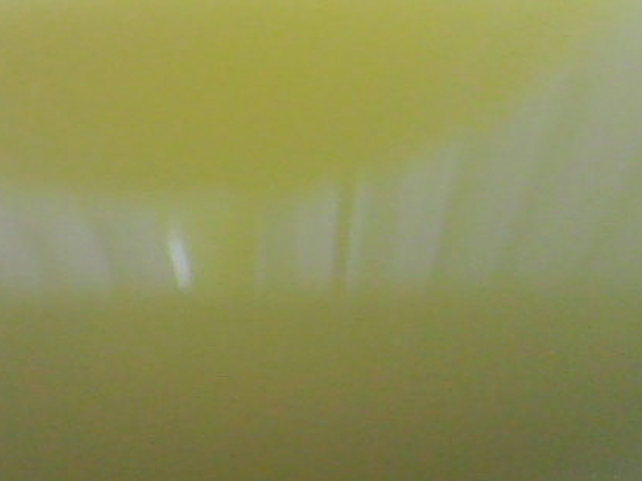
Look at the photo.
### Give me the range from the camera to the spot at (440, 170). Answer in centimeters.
21.3 centimeters

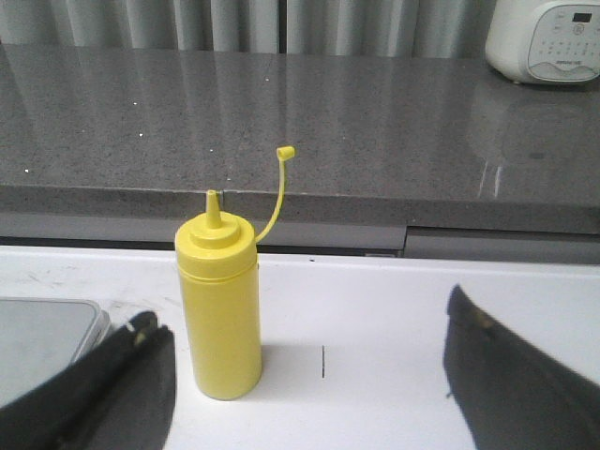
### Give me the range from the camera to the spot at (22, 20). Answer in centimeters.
108.5 centimeters

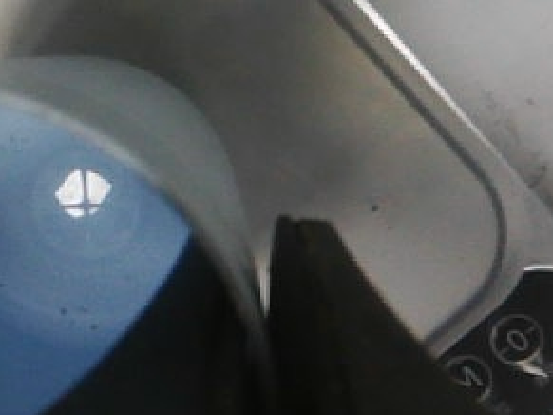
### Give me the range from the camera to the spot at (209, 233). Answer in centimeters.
12.4 centimeters

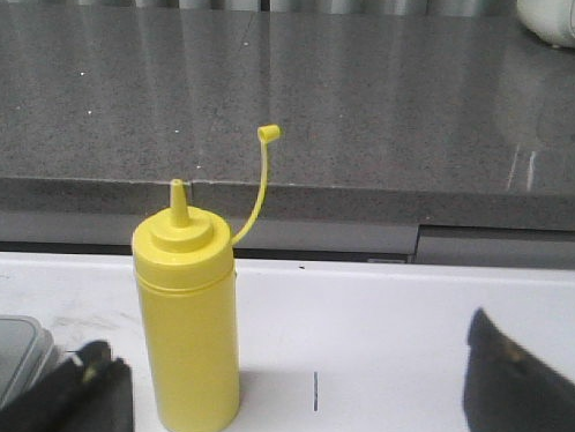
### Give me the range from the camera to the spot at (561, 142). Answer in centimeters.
62.2 centimeters

